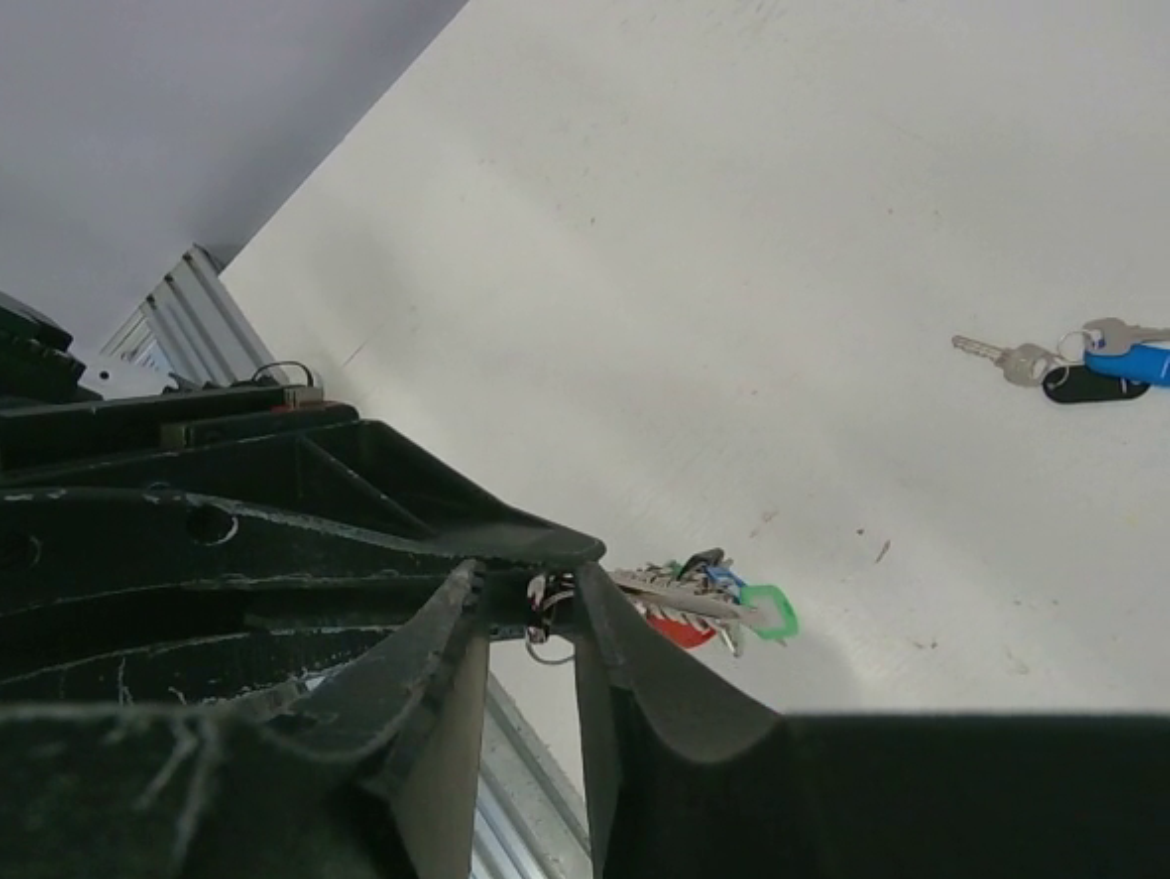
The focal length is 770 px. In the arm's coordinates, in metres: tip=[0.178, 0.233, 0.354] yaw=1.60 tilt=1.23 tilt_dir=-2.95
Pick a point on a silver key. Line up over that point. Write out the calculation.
Silver key: pixel (1026, 362)
Where the gripper would land: (555, 583)
Gap right in the image ≈ 0.150 m
Gap up in the image ≈ 0.170 m
Image right, in the arm's axes = (cos(yaw), sin(yaw)) = (cos(1.60), sin(1.60)) = (-0.029, 1.000)
Image up, in the arm's axes = (-sin(yaw), cos(yaw)) = (-1.000, -0.029)
Move = gap right × image right + gap up × image up = 0.150 × (-0.029, 1.000) + 0.170 × (-1.000, -0.029) = (-0.174, 0.145) m
New position = tip + move = (0.178, 0.233) + (-0.174, 0.145) = (0.004, 0.378) m
Distance to move = √((-0.174)² + 0.145²) = 0.226 m
Lined up to begin with (within 0.02 m)? 0.226 ≥ 0.02, so no
